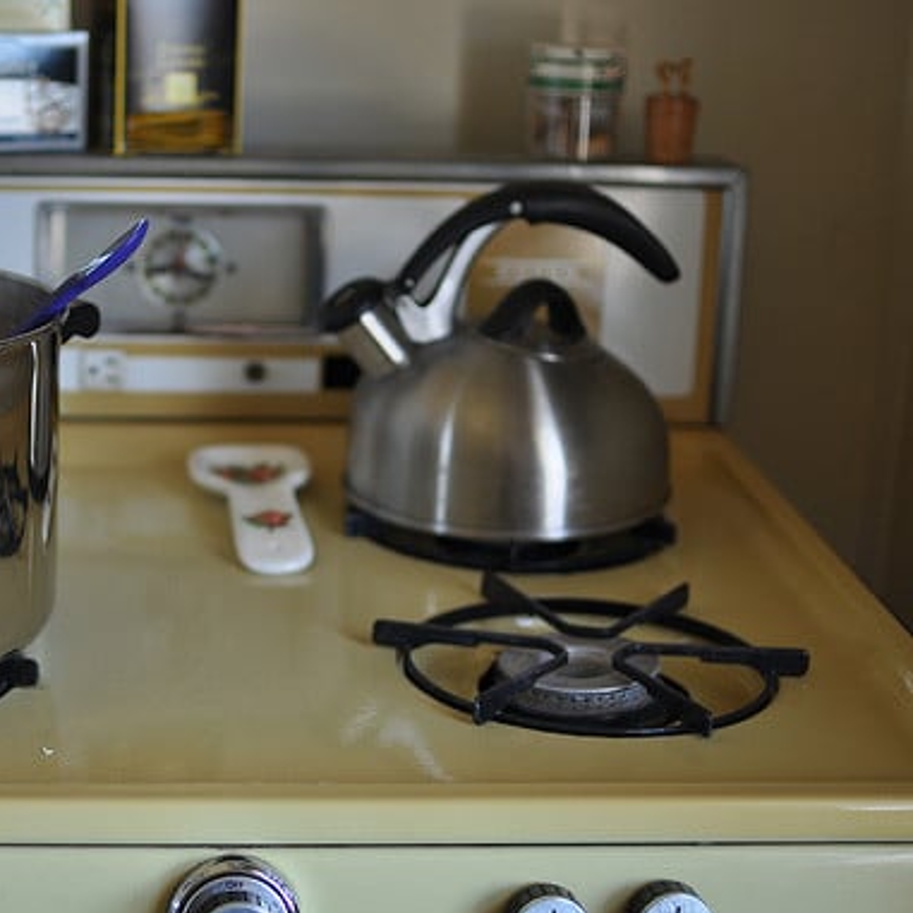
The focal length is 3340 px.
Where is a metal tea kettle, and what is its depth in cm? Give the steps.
Pixel: (499, 389)
Opposite edges: (461, 212), (533, 537)
Apparent span = sqrt((533 - 461)^2 + (537 - 212)^2) = 333 px
True span: about 20.4 cm
Distance from the camera = focal length * true span / apparent span = 3340 * 20.4 / 333 = 204.6 cm
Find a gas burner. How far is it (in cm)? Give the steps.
Pixel: (585, 664)
Opposite edges: (375, 636), (801, 674)
Apparent span = sqrt((801 - 375)^2 + (674 - 636)^2) = 428 px
True span: about 23.8 cm
Distance from the camera = focal length * true span / apparent span = 3340 * 23.8 / 428 = 185.7 cm
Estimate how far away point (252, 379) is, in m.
2.252
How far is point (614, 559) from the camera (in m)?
2.045
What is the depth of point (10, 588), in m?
1.791
